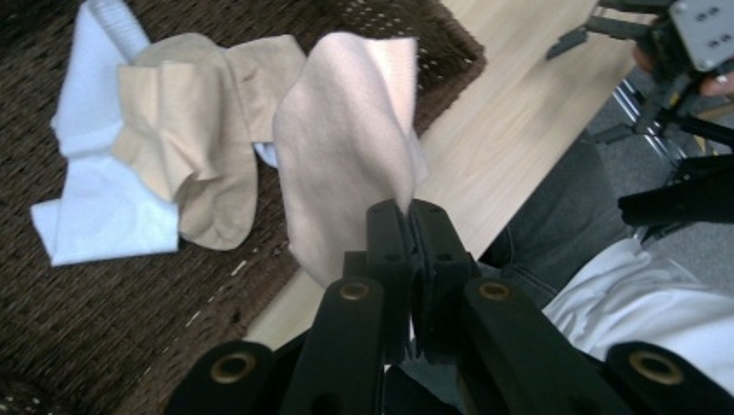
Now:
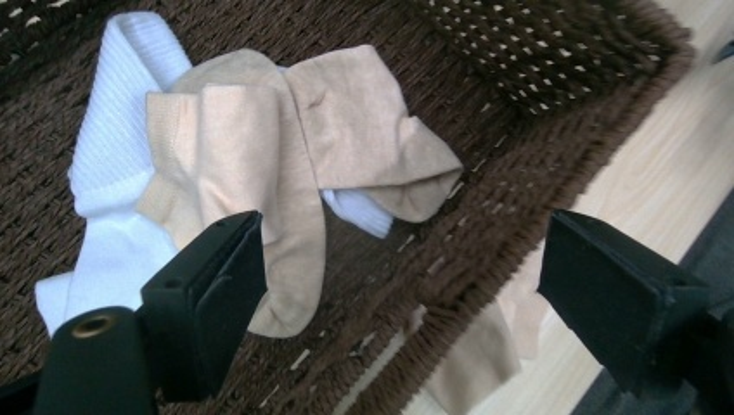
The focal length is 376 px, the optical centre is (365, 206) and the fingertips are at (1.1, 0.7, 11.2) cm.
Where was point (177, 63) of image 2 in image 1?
[137, 39]
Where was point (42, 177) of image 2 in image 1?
[28, 126]
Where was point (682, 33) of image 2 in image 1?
[478, 48]
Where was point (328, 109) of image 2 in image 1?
[258, 82]
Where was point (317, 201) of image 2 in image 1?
[250, 151]
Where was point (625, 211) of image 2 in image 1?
[486, 166]
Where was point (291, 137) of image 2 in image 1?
[230, 103]
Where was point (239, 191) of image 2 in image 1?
[190, 141]
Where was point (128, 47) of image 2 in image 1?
[99, 26]
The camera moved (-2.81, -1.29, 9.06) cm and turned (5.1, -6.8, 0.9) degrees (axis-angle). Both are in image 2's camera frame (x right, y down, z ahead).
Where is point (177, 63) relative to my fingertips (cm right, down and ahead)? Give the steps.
In image 1: (137, 39)
Lens distortion: small
Corrected for the turn = (137, 39) rotated by (-5.1, 6.8, -0.9) degrees = (198, 89)
Shift in y = 89 − 63 = 26 px
Pixels from centre = 89 − 206 = -117 px
Depth = (focal length × move down − pixels from centre × move ahead) / shift = (376 × (-1.29) − (-117) × 9.06) / 26 = (-485.04 − (-1060.02)) / 26 = 574.98 / 26 = 22.1 cm
Right of the camera ≈ -11.2 cm
Down from the camera ≈ -8.5 cm
From the fingertips = (right, down, depth) − fingertips = (-11.2, -8.5, 22.1) − (1.1, 0.7, 11.2) = (-12.3, -9.2, 10.9) cm
Is that point where the fingertips would close? no
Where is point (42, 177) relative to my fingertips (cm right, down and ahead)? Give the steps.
In image 1: (28, 126)
Lens distortion: small
Corrected for the turn = (28, 126) rotated by (-5.1, 6.8, -0.9) degrees = (104, 170)
Shift in x = 104 − 42 = 62 px
Pixels from centre = 104 − 365 = -261 px
Depth = (focal length × move right − pixels from centre × move ahead) / shift = (376 × (-2.81) − (-261) × 9.06) / 62 = (-1056.56 − (-2364.66)) / 62 = 1308.1 / 62 = 21.1 cm
Right of the camera ≈ -18.4 cm
Down from the camera ≈ -1.7 cm
From the fingertips = (right, down, depth) − fingertips = (-18.4, -1.7, 21.1) − (1.1, 0.7, 11.2) = (-19.5, -2.4, 9.9) cm
Is that point where the fingertips would close? no
